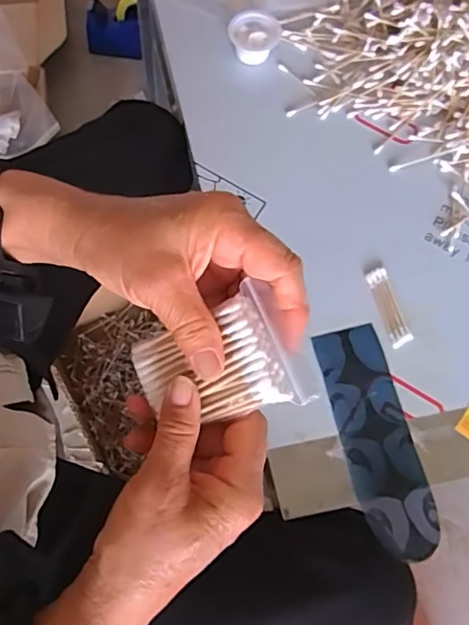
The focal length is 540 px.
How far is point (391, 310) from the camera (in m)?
0.500
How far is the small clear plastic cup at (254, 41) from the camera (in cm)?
58.3
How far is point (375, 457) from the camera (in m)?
0.470
